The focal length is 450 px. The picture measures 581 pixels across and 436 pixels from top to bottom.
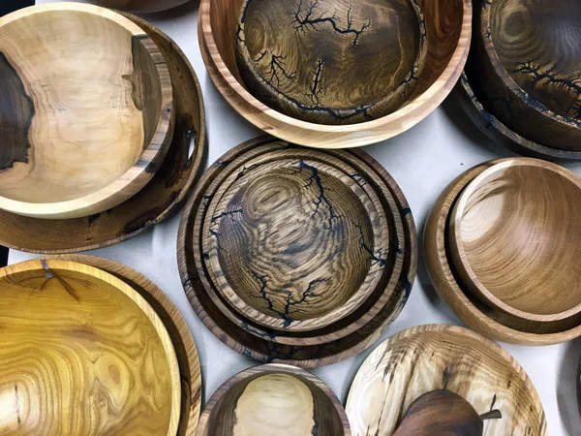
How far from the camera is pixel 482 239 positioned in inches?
28.3

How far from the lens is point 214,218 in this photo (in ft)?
2.06

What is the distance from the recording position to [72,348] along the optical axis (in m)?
0.66

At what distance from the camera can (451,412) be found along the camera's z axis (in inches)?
25.4

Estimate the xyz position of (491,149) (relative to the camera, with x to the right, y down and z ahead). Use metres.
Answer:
(0.34, -0.11, 0.76)

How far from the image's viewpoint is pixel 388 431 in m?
0.66

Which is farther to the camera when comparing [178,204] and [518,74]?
[518,74]

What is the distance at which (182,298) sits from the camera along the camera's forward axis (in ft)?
2.34

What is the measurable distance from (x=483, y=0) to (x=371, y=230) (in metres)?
0.36

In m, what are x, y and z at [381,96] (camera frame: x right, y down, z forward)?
(0.14, -0.18, 0.68)

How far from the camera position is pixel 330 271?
2.23 ft

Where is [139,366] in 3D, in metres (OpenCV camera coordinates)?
(-0.21, 0.21, 0.63)

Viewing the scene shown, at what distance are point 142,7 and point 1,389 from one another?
1.98 ft

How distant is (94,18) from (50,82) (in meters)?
0.14

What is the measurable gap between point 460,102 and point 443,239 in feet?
0.72

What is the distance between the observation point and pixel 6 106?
670 millimetres

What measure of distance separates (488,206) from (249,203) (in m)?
0.38

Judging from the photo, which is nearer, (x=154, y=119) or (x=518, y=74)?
(x=154, y=119)

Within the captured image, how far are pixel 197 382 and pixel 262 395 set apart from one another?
117 mm

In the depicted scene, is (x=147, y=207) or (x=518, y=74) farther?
(x=518, y=74)

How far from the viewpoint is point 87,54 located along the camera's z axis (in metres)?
0.69
